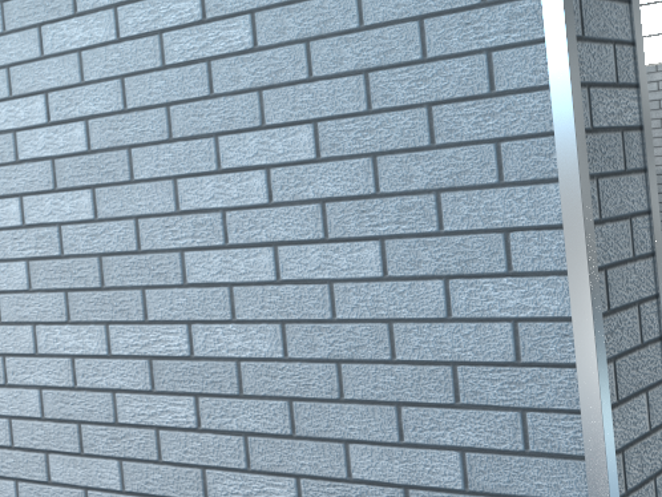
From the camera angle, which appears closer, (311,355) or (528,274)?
(528,274)

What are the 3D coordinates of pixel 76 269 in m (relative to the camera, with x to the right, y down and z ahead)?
(-0.54, 0.04, 2.50)

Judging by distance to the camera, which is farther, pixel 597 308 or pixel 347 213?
pixel 347 213

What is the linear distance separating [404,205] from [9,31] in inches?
42.4

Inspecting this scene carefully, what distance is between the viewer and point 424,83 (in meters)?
1.95

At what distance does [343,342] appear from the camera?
2102 millimetres

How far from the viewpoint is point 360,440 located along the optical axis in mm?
2103

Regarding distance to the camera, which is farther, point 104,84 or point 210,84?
point 104,84

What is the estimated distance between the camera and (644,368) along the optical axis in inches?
78.0

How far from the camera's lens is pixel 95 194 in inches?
96.1

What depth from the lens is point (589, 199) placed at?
1.83m

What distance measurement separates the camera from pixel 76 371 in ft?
8.29

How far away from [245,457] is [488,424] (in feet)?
1.77

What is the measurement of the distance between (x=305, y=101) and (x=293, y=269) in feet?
1.00

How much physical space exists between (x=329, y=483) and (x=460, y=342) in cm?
40

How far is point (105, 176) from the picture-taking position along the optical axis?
7.93 ft

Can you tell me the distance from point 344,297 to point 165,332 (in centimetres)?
45

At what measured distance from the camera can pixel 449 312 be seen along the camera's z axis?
6.46ft

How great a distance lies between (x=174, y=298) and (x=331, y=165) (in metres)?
0.47

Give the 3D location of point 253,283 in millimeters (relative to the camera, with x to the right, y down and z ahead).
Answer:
(-146, 66, 2211)

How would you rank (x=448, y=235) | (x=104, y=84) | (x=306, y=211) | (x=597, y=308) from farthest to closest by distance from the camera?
(x=104, y=84) → (x=306, y=211) → (x=448, y=235) → (x=597, y=308)

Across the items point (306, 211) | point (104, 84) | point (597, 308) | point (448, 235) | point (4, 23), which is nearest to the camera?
point (597, 308)

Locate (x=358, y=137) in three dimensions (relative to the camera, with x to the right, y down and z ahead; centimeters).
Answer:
(5, -19, 204)
